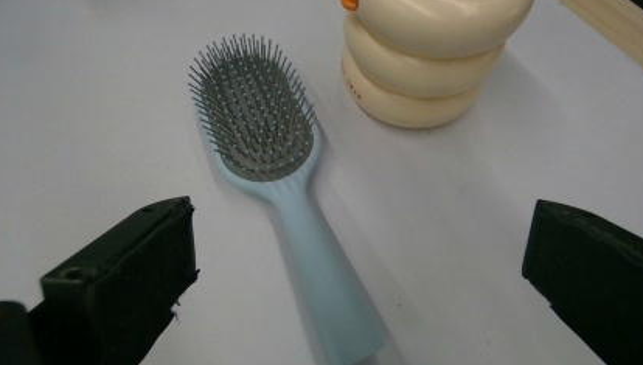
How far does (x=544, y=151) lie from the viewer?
0.784 feet

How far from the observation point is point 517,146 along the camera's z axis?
0.241 meters

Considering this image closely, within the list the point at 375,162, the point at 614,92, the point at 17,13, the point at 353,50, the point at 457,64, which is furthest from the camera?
the point at 17,13

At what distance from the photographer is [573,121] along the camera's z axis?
0.820ft

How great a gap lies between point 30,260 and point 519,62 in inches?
14.87

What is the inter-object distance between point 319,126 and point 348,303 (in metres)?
0.129

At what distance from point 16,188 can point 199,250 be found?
13.7 centimetres

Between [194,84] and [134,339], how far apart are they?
9.27 inches

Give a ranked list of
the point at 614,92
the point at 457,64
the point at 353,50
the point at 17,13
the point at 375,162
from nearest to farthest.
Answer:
the point at 457,64 → the point at 353,50 → the point at 375,162 → the point at 614,92 → the point at 17,13

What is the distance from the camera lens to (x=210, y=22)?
29.5 centimetres

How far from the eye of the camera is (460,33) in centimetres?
16.7

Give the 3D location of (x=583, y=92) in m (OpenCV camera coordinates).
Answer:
(0.206, -0.071, 0.262)

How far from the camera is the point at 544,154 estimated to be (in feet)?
0.782

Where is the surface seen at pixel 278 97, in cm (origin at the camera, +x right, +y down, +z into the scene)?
(-2.8, -5.7, 22.4)

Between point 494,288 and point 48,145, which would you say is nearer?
point 494,288

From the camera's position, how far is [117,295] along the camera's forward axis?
0.199 ft

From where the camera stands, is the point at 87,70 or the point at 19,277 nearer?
the point at 19,277

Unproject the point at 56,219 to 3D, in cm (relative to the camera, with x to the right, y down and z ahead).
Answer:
(-17.1, 2.4, 21.8)

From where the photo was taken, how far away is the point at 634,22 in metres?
0.325

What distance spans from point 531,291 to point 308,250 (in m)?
0.134

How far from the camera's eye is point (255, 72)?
231mm

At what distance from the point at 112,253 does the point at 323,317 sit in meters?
0.127
